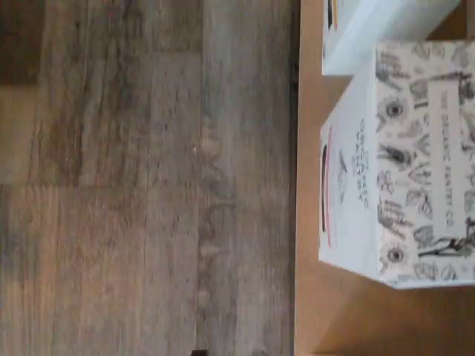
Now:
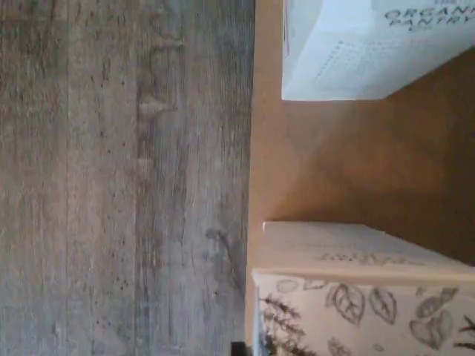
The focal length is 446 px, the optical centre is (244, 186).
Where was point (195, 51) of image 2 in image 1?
[243, 207]
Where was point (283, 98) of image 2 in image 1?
[319, 259]
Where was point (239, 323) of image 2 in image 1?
out of view
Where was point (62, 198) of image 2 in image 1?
[138, 325]
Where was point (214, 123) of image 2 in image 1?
[258, 262]
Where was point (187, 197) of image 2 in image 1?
[237, 323]
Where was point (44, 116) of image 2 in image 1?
[126, 259]
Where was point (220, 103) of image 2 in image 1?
[262, 247]
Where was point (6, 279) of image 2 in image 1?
out of view
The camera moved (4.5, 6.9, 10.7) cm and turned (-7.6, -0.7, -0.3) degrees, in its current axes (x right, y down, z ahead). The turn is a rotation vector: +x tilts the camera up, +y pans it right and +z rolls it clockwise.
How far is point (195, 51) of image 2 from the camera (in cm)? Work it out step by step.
In image 1: (243, 207)
Lens distortion: small
Without the rotation = (243, 207) rotated by (7.6, 0.7, 0.3) degrees = (249, 148)
Disparity in y = 148 - 51 = 97 px
Pixels from centre = 148 - 186 = -38 px
Depth = (focal length * move down - pixels from centre * move ahead) / disparity = (446 * 6.9 - (-38) * 10.7) / 97 = (3077.4 - (-406.6)) / 97 = 3484 / 97 = 35.9 cm
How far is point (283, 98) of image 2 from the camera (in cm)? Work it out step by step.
In image 1: (319, 259)
Lens distortion: small
Without the rotation = (319, 259) rotated by (7.6, 0.7, 0.3) degrees = (323, 200)
Disparity in y = 200 - 98 = 102 px
Pixels from centre = 200 - 186 = 14 px
Depth = (focal length * move down - pixels from centre * move ahead) / disparity = (446 * 6.9 - 14 * 10.7) / 102 = (3077.4 - 149.8) / 102 = 2927.6 / 102 = 28.7 cm
